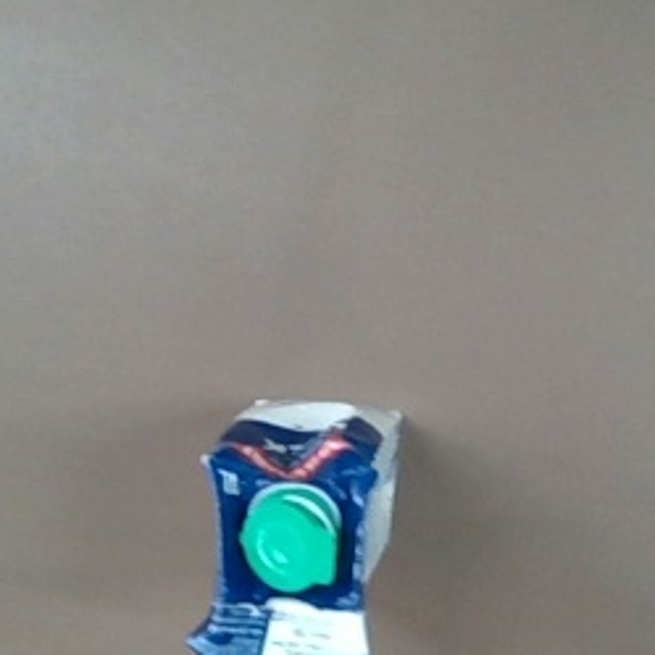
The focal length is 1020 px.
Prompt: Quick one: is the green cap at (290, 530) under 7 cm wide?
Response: yes

